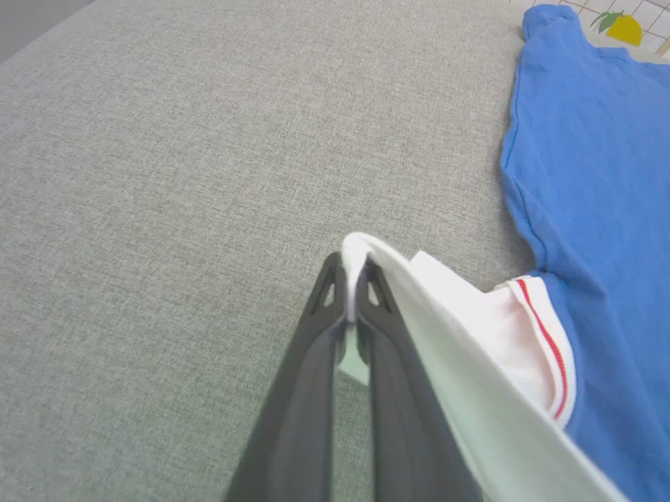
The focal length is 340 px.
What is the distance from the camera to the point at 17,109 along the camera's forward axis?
0.18 metres

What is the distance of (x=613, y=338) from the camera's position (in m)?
0.14

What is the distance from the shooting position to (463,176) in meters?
0.18

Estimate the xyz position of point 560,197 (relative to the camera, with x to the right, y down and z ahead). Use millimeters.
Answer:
(120, -29, 181)

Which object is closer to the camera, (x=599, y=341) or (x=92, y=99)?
(x=599, y=341)

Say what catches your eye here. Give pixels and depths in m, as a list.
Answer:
- lemon-printed grid screen [624,24]: 0.630 m

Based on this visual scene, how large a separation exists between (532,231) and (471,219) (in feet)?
0.09

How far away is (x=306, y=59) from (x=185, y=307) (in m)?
0.17

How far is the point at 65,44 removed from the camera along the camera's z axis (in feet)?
0.69

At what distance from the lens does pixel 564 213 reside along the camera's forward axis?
17.6 cm

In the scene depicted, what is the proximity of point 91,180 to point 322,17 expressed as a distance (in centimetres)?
19.2

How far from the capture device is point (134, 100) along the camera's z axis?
0.19 m

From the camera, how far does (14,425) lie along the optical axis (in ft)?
0.42

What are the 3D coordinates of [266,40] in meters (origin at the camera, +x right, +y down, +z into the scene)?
(-0.046, -0.140, 0.222)

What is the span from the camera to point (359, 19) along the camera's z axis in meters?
0.25

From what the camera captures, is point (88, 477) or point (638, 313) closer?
point (88, 477)

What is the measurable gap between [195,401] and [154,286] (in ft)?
0.16

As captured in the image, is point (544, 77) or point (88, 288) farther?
point (544, 77)
